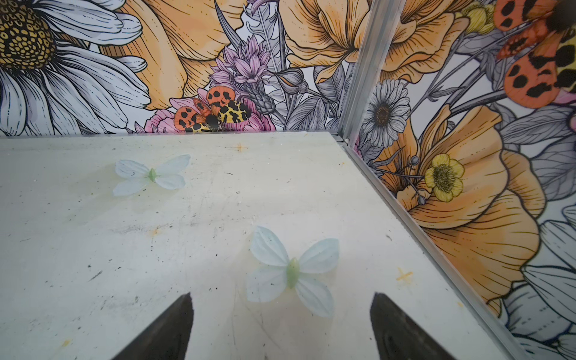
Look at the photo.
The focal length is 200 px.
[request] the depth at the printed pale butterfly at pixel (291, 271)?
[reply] Around 0.21m.
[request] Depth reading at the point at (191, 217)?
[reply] About 0.25m.
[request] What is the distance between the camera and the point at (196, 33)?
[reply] Maybe 0.33m.
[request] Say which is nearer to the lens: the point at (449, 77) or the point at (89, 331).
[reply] The point at (89, 331) is closest.
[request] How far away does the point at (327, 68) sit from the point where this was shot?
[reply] Roughly 0.41m from the viewpoint.
